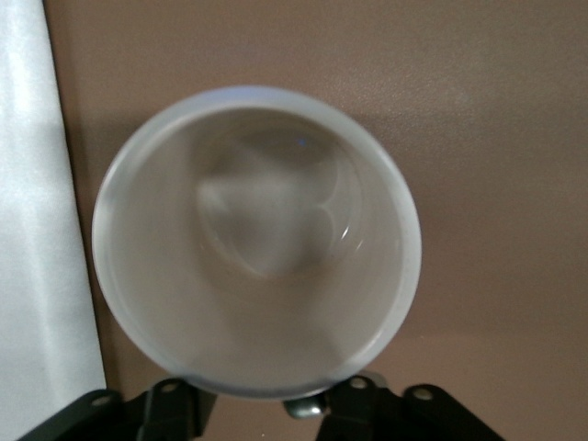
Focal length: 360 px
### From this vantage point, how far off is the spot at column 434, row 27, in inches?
Approximately 6.5 in.

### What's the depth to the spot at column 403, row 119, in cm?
Approximately 17.5 cm.

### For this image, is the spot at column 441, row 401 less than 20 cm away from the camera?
Yes.

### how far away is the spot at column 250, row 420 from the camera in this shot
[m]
Approximately 0.226 m.

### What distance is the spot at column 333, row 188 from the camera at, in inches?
Approximately 6.8 in.

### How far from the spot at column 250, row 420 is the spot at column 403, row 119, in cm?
Approximately 20.2 cm.

